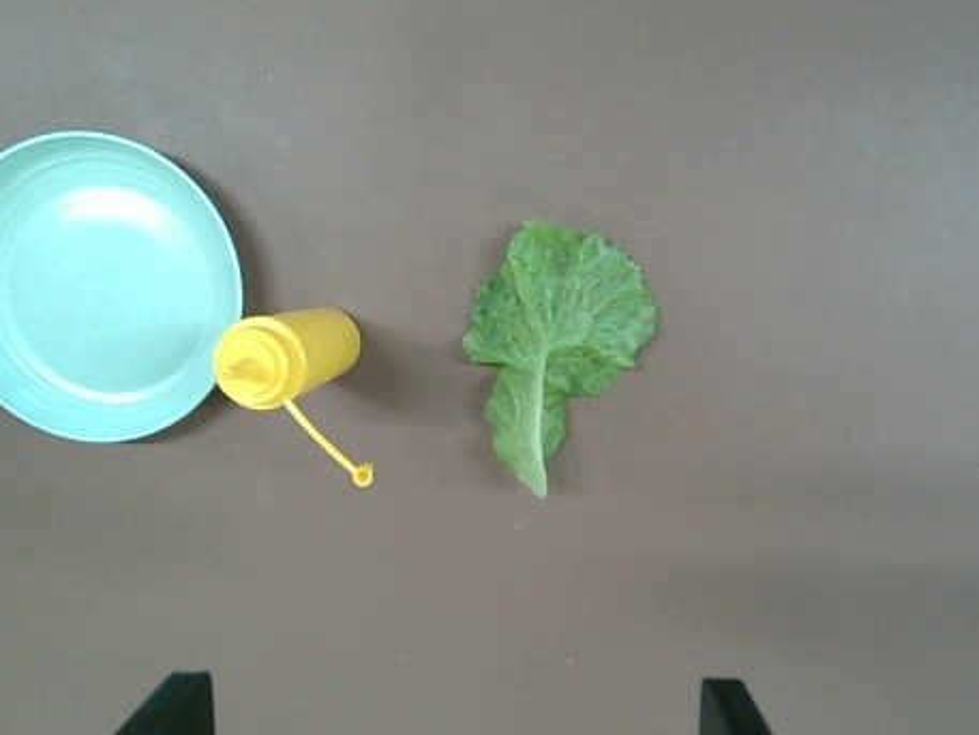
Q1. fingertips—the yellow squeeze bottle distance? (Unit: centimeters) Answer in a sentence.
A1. From the fingertips, the distance to the yellow squeeze bottle comes to 27.6 cm.

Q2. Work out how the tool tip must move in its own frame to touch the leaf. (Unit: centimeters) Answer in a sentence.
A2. Reaching the leaf means the fingers travel 4.3 cm to the right, 6.6 cm up and 37.5 cm forward.

